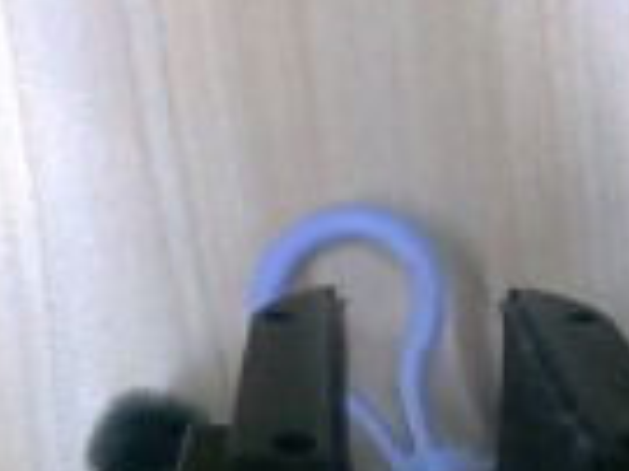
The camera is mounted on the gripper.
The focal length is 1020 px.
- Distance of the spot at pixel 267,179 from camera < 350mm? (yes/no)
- Yes
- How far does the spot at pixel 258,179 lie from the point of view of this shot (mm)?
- About 146mm.
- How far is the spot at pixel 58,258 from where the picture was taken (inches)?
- The spot at pixel 58,258 sits about 6.1in away.
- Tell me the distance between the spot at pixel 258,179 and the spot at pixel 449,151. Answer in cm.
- Close to 2.7cm.
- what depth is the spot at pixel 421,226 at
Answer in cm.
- 14.0cm or so.
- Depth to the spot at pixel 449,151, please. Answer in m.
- I'd estimate 0.139m.
